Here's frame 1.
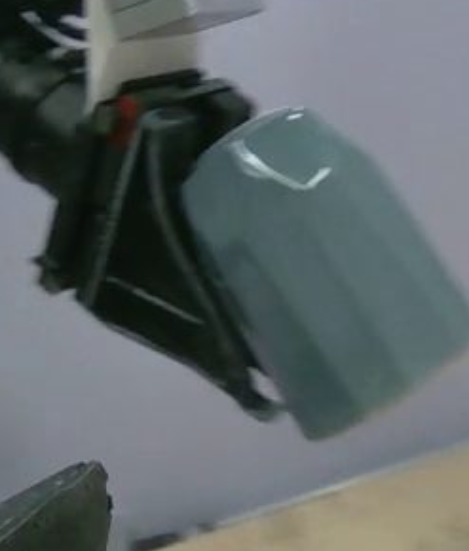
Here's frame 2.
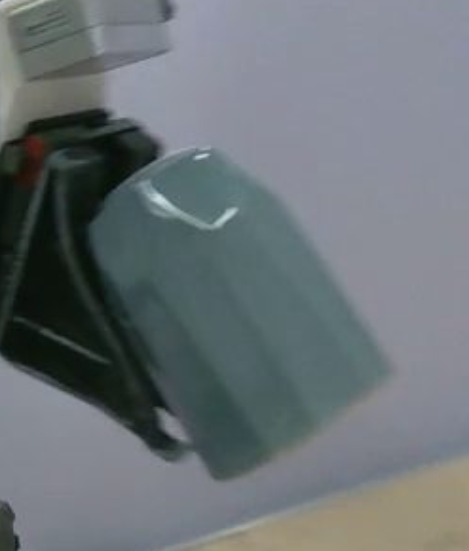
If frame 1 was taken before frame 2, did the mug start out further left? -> no
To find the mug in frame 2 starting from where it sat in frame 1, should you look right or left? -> left
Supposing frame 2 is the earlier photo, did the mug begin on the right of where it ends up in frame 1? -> no
